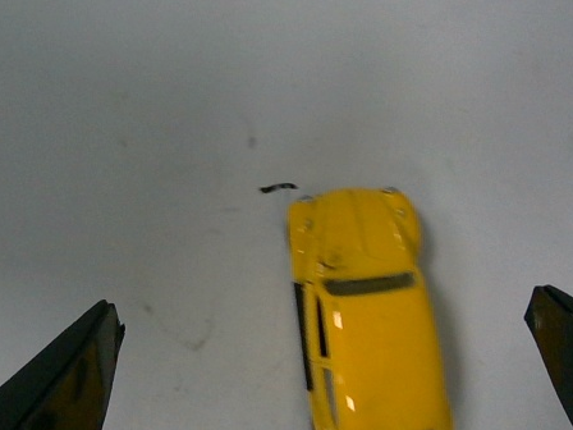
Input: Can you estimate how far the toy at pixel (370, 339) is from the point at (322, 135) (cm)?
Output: 9.4 centimeters.
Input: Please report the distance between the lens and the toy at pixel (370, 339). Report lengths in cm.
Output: 16.3 centimeters.
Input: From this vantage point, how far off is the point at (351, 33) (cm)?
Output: 23.7 centimeters.
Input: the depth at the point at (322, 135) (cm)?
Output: 22.1 centimeters.
